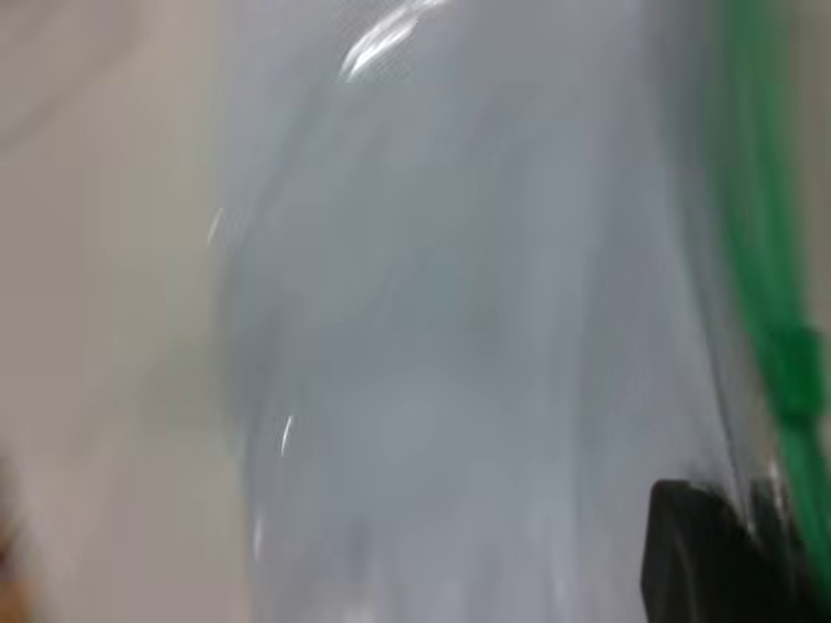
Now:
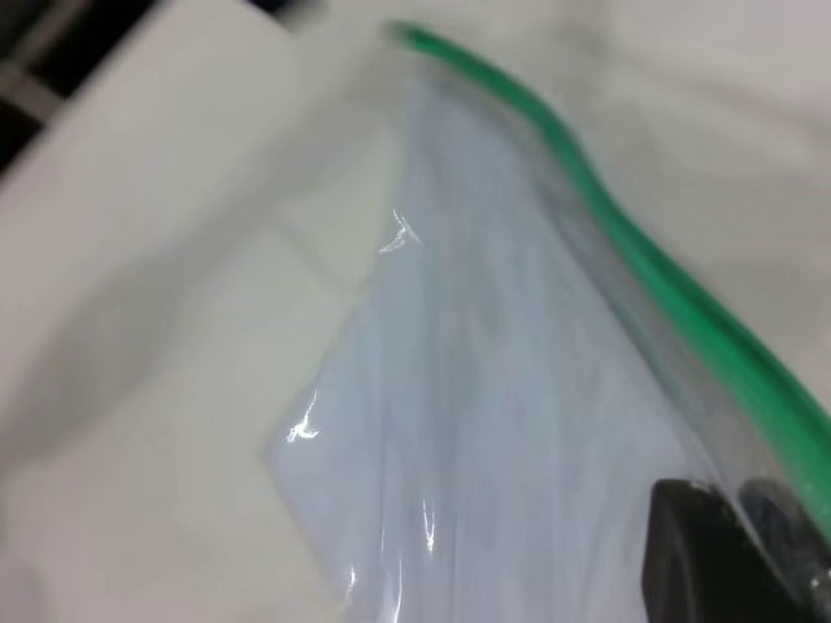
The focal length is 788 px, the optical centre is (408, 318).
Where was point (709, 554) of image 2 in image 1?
on the gripper
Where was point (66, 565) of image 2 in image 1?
out of view
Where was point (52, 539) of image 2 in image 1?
out of view
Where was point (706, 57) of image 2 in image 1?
out of view
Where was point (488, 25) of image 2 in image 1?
out of view
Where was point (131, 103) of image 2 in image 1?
out of view
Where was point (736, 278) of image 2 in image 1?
out of view
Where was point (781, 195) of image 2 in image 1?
out of view
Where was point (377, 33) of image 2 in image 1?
out of view
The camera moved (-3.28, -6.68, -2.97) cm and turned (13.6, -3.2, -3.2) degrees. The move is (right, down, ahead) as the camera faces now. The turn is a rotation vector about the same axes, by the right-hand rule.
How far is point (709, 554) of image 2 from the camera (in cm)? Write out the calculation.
Match in image 1: it moves with the camera, so can't triangulate
Estimated depth ~ 10.4 cm
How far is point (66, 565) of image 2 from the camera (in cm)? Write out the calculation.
Match in image 1: out of view, so can't triangulate
Estimated depth ~ 45.1 cm
